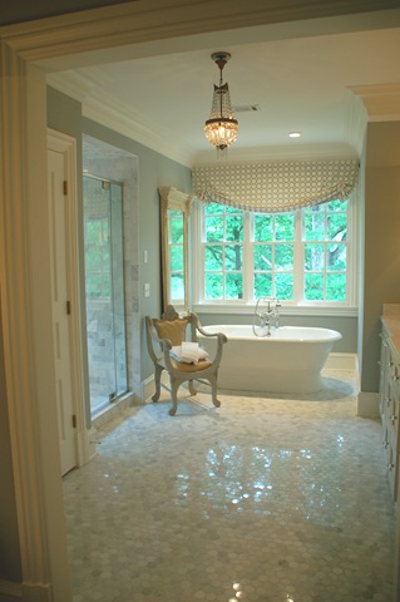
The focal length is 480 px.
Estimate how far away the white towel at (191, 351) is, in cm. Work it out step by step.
Endpoints: (169, 351), (208, 354)
True span ~ 36.3 cm
Span in the image = sqrt((208 - 169)**2 + (354 - 351)**2) = 39 px
Distance = focal length * true span / span in the image = 480 * 36.3 / 39 = 446.8 cm
